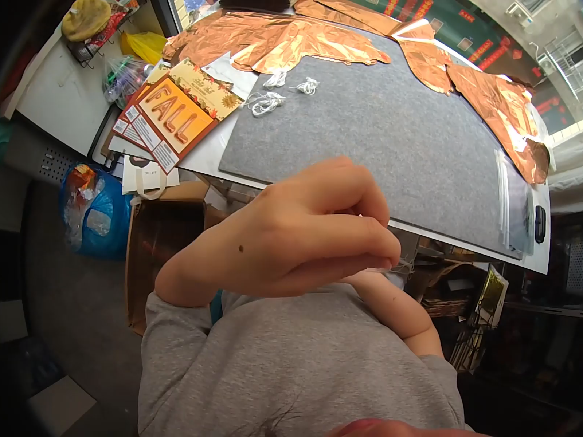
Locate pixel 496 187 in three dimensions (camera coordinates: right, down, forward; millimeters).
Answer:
(437, -68, 326)

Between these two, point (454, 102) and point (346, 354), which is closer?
point (346, 354)

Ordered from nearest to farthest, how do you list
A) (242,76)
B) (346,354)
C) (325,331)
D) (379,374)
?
(379,374) → (346,354) → (325,331) → (242,76)

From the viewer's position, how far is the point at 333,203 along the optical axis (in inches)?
4.65

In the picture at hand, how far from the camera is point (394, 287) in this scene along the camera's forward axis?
32.5 cm

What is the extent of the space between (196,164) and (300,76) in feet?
0.746

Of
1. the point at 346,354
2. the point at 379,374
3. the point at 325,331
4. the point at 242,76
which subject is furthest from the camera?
the point at 242,76

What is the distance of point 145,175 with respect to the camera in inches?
26.31

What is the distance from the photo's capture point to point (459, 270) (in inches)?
23.77

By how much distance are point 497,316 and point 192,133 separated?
112.7cm

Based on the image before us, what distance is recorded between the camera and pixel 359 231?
0.106 m

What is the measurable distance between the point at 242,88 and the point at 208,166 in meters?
0.151

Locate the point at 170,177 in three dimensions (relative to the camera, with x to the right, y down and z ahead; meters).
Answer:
(-0.429, -0.139, 0.697)

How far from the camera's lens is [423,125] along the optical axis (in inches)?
13.04

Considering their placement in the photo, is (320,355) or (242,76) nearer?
(320,355)

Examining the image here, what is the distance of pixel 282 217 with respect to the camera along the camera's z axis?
0.109 m

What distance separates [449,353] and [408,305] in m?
0.571

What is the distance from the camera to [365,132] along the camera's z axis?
1.050ft

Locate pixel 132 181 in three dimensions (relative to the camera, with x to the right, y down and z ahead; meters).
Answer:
(-0.553, -0.122, 0.620)

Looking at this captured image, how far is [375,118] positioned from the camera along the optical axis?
0.326m

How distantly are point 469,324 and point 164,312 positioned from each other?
3.020 ft

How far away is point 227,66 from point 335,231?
0.397 meters

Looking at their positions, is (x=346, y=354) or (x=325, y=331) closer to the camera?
(x=346, y=354)
